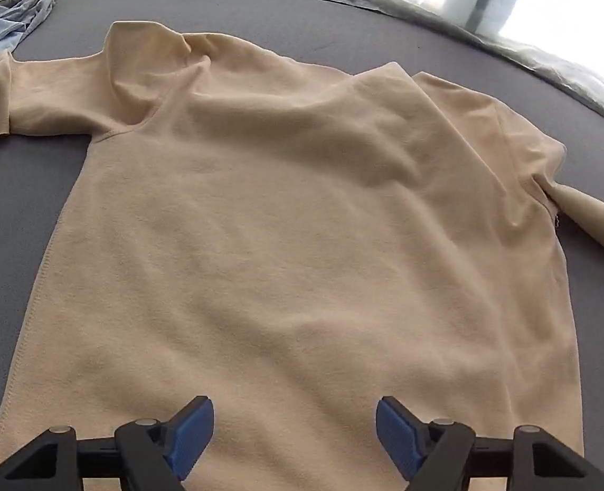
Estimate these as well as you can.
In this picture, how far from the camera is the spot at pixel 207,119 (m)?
0.264m
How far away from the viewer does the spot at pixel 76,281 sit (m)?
0.192m
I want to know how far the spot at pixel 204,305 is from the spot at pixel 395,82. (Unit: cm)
22.9cm
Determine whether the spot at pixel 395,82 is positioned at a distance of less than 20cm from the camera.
no
